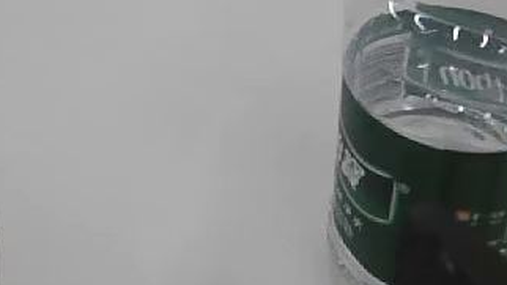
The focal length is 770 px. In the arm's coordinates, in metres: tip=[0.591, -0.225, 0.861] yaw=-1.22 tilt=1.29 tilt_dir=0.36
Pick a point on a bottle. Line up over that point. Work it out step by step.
Bottle: at (471, 115)
Going straight down, the gripper lands: below the picture
Offset right in the picture: about 0.064 m
Offset up in the picture: about 0.051 m
Picture right, in the arm's axes = (cos(yaw), sin(yaw)) = (cos(-1.22), sin(-1.22)) = (0.344, -0.939)
Picture up, in the arm's axes = (-sin(yaw), cos(yaw)) = (0.939, 0.344)
Move = offset right * picture right + offset up * picture up = 0.064 * (0.344, -0.939) + 0.051 * (0.939, 0.344) = (0.070, -0.043) m
Goal = tip + move = (0.591, -0.225) + (0.070, -0.043) = (0.661, -0.268) m
Distance to move = sqrt(0.070^2 + (-0.043)^2) = 0.082 m
Lined up already (within 0.02 m)? 0.082 >= 0.02, so no
